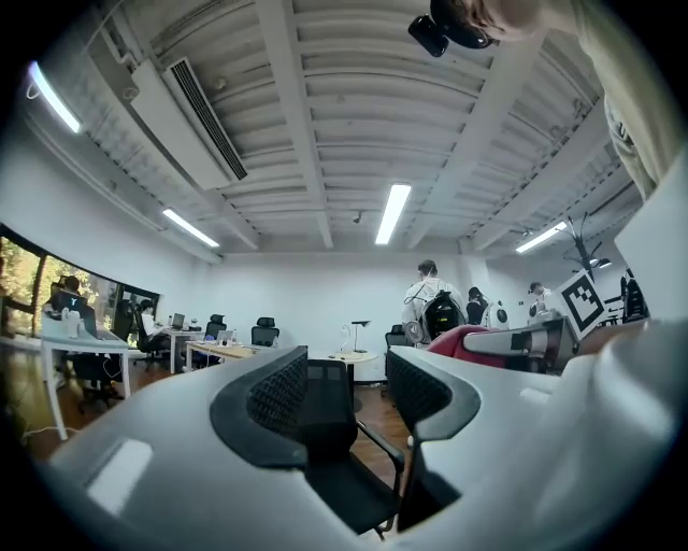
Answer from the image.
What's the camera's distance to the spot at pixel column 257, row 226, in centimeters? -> 292.1 cm
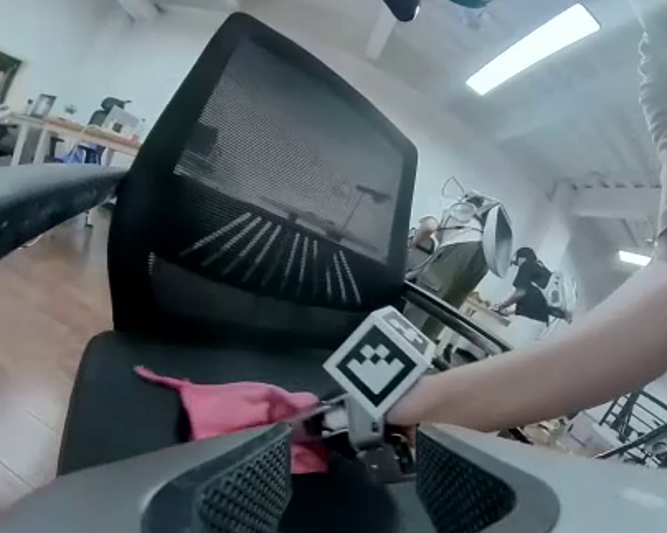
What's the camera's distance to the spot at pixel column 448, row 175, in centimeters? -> 256.6 cm
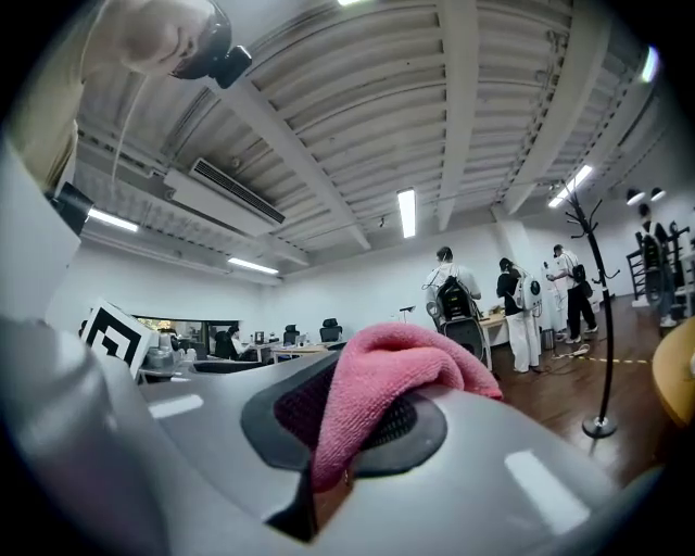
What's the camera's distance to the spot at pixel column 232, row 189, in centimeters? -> 143.9 cm
